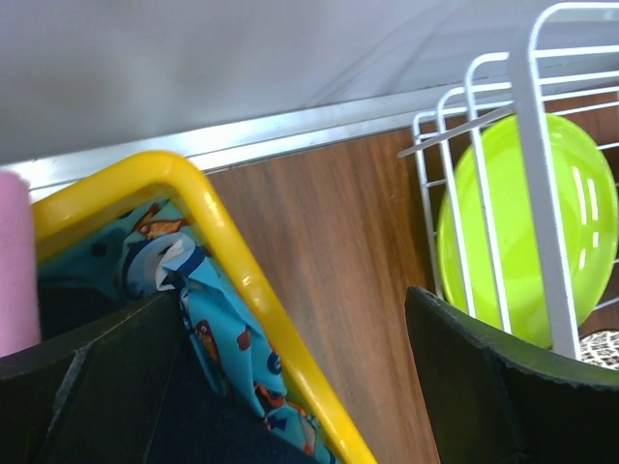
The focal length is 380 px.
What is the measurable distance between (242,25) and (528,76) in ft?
0.350

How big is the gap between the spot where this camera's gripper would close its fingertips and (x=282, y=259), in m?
0.073

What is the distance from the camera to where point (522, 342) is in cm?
9.3

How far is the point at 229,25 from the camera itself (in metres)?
0.133

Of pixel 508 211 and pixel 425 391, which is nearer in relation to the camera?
pixel 425 391

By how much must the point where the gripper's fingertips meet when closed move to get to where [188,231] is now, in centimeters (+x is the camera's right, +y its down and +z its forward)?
(-4.4, -2.6, 0.6)

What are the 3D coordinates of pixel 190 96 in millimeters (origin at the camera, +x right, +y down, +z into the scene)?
(-59, -65, 174)

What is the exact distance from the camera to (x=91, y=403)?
0.085m

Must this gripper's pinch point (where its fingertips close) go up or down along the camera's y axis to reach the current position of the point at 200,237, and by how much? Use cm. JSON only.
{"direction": "up", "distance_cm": 2.4}

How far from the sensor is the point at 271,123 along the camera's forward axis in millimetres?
220

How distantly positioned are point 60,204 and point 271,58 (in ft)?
0.339

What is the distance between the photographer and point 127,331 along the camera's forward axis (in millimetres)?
102

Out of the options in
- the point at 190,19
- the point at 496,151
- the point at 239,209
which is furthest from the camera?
the point at 496,151

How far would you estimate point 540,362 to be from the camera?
0.259ft

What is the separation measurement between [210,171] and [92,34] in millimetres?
96

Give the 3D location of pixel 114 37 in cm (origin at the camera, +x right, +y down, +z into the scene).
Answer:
(-6.5, -6.4, 12.1)

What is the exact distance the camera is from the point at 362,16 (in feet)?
0.493

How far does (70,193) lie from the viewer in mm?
128

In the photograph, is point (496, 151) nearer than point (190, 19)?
No

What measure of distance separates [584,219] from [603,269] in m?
0.036

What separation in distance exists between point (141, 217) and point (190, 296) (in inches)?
1.70

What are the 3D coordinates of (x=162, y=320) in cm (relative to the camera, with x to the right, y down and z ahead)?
(-5.1, 2.9, 12.6)

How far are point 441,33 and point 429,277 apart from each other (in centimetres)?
14.9

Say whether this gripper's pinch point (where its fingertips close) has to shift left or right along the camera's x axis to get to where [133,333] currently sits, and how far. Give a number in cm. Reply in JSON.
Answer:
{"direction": "left", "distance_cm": 4.3}

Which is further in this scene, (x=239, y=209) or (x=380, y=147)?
(x=380, y=147)

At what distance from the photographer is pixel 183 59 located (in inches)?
5.73

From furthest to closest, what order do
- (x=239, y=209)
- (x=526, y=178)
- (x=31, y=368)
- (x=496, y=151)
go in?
(x=496, y=151) > (x=239, y=209) > (x=526, y=178) > (x=31, y=368)
